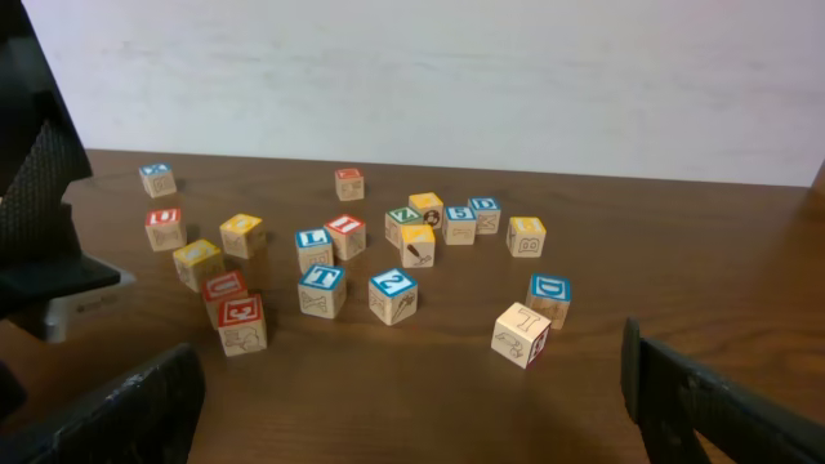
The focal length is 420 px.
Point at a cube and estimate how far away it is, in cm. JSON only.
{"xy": [322, 285], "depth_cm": 33.2}
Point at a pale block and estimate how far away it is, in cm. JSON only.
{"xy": [164, 224], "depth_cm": 40.3}
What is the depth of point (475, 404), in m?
0.281
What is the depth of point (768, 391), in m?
0.298
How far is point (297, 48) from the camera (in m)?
0.546
